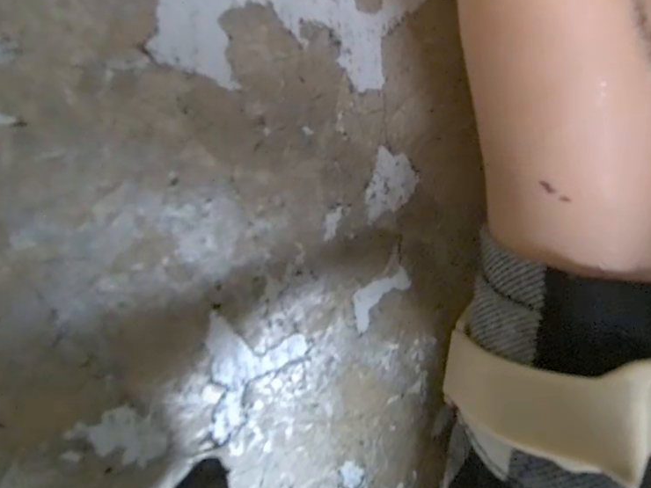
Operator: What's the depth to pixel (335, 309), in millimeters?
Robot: It's about 127 millimeters away.
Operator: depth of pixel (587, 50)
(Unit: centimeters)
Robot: Maybe 8.9 centimeters.
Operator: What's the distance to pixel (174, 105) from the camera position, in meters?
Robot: Depth: 0.102 meters.
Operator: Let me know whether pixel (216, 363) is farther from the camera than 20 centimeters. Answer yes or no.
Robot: no
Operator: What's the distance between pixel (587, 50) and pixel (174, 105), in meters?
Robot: Just about 0.069 meters.
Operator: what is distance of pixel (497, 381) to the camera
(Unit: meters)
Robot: About 0.113 meters from the camera.
